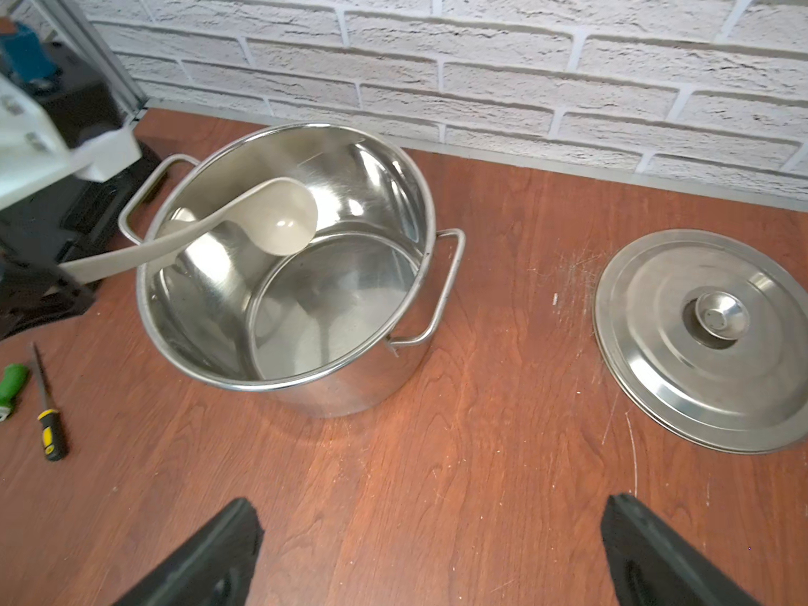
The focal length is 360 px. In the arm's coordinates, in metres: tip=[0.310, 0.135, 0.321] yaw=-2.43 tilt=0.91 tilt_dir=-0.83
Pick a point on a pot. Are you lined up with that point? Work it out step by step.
Pot: at (326, 387)
Spot straight below the gripper: (447, 505)
Gap right in the picture ≈ -0.096 m
Gap up in the picture ≈ 0.080 m
Picture right, in the arm's axes = (cos(yaw), sin(yaw)) = (cos(-2.43), sin(-2.43)) = (-0.757, -0.653)
Picture up, in the arm's axes = (-sin(yaw), cos(yaw)) = (0.653, -0.757)
Move = gap right × picture right + gap up × picture up = -0.096 × (-0.757, -0.653) + 0.080 × (0.653, -0.757) = (0.125, 0.002) m
Goal = tip + move = (0.310, 0.135) + (0.125, 0.002) = (0.435, 0.137) m
Length of the move = √(0.125² + 0.002²) = 0.125 m
Lined up (within 0.02 m)? 0.125 ≥ 0.02, so no
